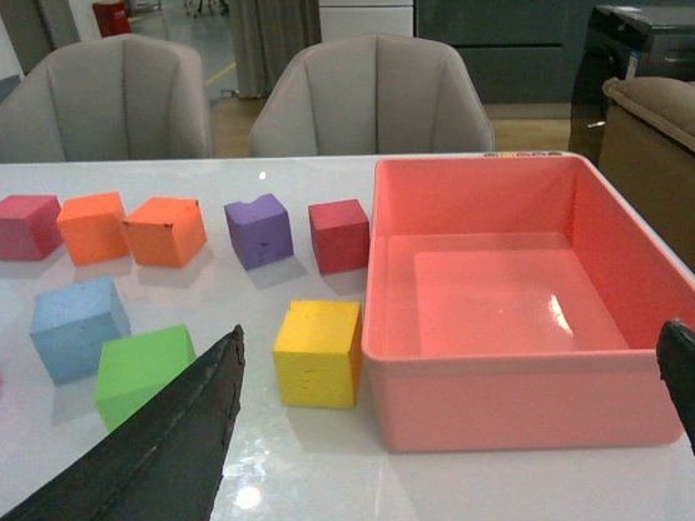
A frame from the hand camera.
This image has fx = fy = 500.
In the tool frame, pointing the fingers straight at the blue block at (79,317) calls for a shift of 27.0 centimetres to the left and 20.5 centimetres down.
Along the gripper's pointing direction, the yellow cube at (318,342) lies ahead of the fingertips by 21.1 centimetres.
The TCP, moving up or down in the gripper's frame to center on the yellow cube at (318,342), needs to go 19.9 centimetres down.
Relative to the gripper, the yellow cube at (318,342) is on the left.
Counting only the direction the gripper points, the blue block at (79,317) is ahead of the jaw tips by 24.5 centimetres.
